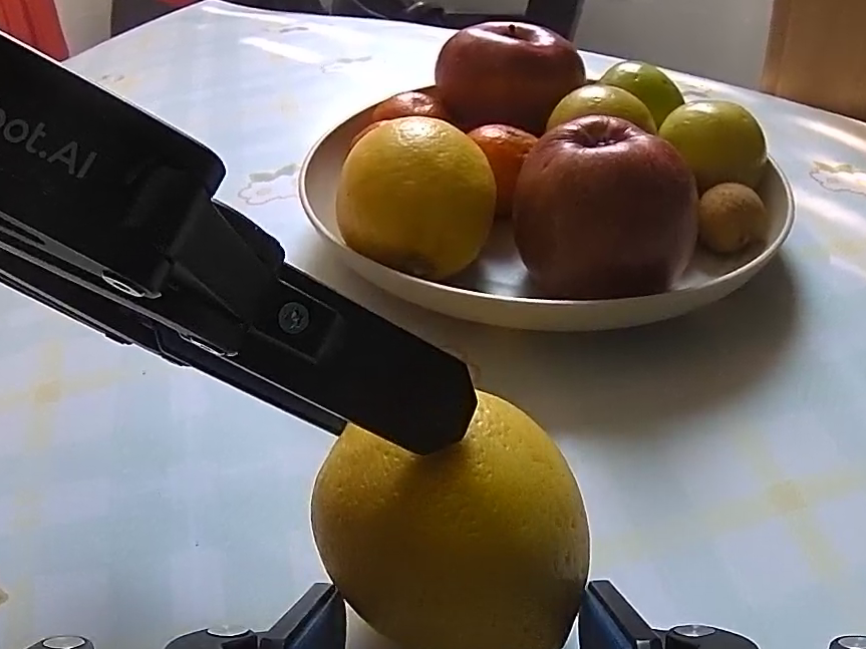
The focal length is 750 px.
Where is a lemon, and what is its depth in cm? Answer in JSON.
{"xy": [460, 550], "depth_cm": 11.9}
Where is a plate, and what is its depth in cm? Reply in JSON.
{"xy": [505, 273], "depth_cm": 26.9}
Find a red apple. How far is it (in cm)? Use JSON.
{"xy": [605, 197], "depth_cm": 21.9}
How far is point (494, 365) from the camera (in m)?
0.242
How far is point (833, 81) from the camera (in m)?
0.433
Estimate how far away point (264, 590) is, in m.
0.184
